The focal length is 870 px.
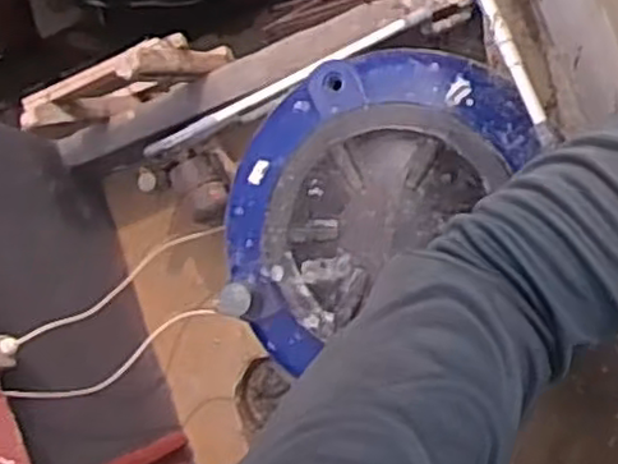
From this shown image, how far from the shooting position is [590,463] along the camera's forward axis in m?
2.13

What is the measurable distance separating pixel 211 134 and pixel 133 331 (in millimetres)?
509

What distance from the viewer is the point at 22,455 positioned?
1.56 metres

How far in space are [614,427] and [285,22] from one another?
51.29 inches

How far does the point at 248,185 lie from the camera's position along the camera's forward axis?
1.55 metres

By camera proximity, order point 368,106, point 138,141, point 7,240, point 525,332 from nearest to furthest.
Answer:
1. point 525,332
2. point 368,106
3. point 7,240
4. point 138,141

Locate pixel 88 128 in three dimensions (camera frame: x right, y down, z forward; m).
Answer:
(-0.553, -0.261, 2.231)

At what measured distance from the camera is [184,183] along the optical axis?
85.85 inches

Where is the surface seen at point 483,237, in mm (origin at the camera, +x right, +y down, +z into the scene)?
(77, 2, 382)

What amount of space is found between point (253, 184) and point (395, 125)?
27.8 centimetres

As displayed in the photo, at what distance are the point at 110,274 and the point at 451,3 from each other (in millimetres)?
1103

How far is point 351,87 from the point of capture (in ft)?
4.91

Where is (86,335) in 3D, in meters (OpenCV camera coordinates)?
(-0.467, 0.217, 1.867)

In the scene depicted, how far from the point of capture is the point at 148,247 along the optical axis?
2.35 m

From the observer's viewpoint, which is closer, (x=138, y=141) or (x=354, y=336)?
(x=354, y=336)

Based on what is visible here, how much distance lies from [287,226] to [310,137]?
0.506ft

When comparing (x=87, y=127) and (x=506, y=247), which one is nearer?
(x=506, y=247)

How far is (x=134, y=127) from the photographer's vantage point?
7.402 feet

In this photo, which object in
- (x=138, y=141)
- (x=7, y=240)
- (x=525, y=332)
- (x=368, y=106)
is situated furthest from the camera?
(x=138, y=141)

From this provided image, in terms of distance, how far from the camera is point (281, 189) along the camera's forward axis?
57.44 inches

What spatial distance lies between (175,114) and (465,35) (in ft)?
2.52

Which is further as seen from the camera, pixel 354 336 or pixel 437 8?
pixel 437 8

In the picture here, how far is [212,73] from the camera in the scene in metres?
2.23
